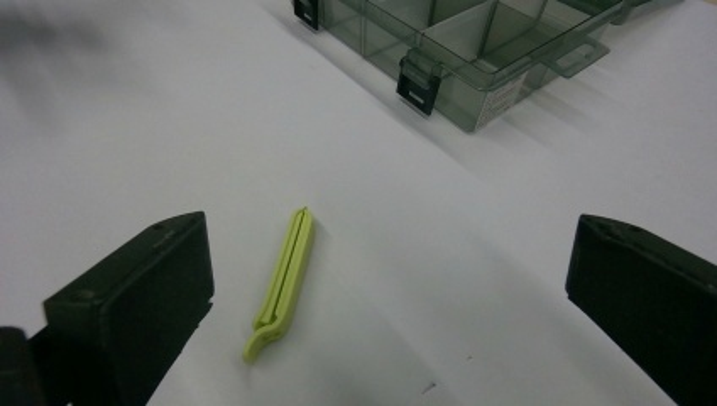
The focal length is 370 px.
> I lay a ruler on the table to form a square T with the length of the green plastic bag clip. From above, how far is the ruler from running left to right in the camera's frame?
12°
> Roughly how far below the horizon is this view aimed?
54°
